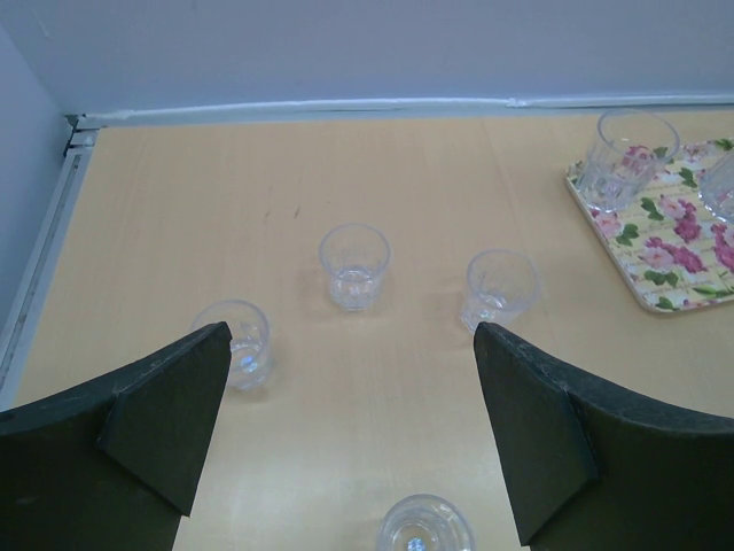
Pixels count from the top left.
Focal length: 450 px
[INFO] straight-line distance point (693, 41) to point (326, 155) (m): 0.511
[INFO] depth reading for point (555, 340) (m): 0.442
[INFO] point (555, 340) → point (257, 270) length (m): 0.311
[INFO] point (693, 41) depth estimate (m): 0.590
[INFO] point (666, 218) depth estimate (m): 0.523
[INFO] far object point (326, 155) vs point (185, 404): point (326, 155)
